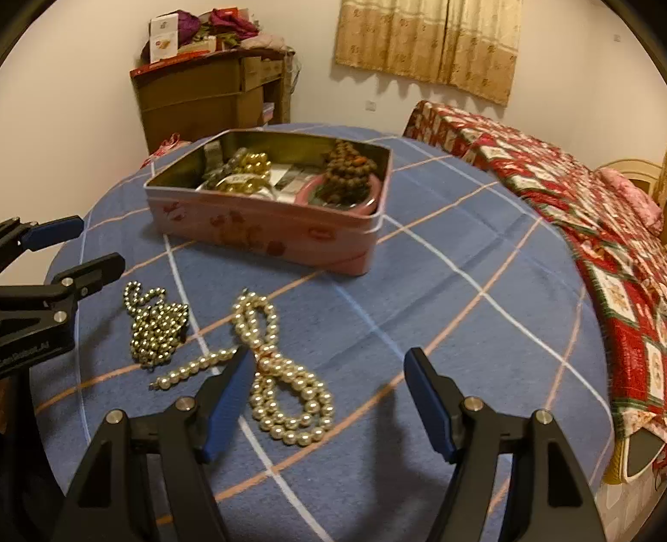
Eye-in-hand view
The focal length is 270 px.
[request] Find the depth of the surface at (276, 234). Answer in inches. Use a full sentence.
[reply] The surface at (276, 234) sits 6.8 inches from the camera.
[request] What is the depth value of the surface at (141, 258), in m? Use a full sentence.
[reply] The estimated depth of the surface at (141, 258) from the camera is 0.178 metres.
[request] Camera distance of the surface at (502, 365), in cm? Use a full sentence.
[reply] The distance from the camera to the surface at (502, 365) is 13.6 centimetres.
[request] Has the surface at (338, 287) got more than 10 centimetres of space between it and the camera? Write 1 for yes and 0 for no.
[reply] 1
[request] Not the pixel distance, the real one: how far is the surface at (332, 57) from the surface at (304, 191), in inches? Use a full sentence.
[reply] In the real scene, the surface at (332, 57) and the surface at (304, 191) are separated by 84.7 inches, point to point.
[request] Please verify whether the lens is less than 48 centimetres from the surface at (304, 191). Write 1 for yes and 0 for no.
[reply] 1
